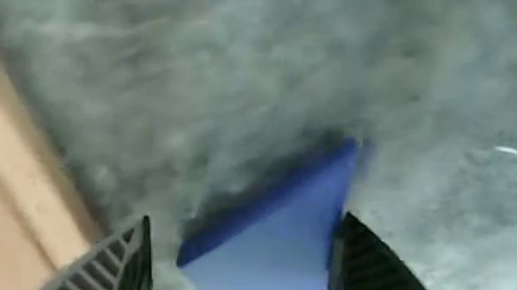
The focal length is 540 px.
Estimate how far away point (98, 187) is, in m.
0.119
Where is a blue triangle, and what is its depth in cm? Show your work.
Pixel: (259, 263)
Edge pixels: (201, 232), (327, 263)
Size in pixels = sqrt((327 - 201)^2 + (263 - 232)^2) = 130 px
Real size: about 2.8 cm
Distance = focal length * real size / size in pixels = 540 * 2.8 / 130 = 11.6 cm
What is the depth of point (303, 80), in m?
0.108
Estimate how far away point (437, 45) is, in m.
0.104
